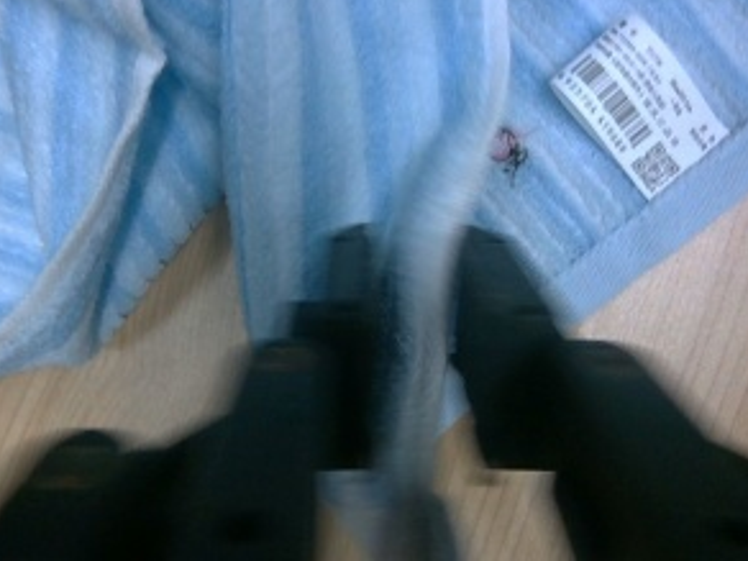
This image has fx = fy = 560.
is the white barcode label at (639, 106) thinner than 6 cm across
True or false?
true
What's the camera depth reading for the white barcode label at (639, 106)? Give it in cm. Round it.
15 cm
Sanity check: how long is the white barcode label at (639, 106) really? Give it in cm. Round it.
4 cm
